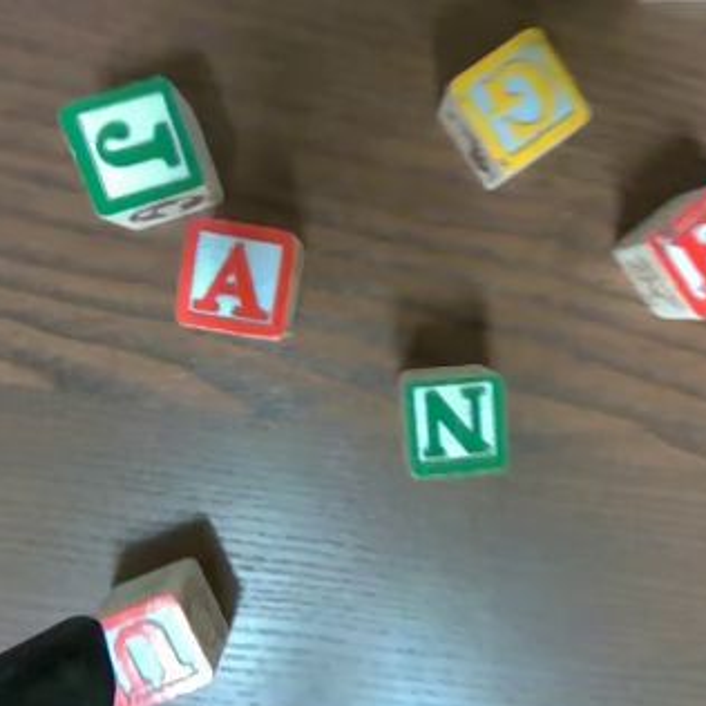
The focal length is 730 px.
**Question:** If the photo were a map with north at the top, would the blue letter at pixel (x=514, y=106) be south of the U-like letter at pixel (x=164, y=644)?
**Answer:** No.

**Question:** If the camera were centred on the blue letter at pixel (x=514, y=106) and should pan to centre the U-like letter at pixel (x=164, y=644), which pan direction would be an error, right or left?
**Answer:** Right.

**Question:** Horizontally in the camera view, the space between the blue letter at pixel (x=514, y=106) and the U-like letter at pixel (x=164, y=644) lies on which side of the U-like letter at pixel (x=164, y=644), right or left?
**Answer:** Right.

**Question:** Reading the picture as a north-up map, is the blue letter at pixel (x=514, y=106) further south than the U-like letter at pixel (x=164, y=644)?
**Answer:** No.

